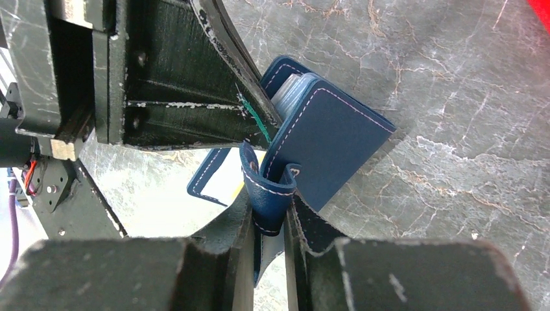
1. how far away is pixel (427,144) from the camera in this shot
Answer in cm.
16.1 cm
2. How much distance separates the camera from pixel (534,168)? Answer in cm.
13.9 cm
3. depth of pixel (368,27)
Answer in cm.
17.5 cm
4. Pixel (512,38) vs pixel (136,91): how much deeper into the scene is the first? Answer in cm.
3.4 cm
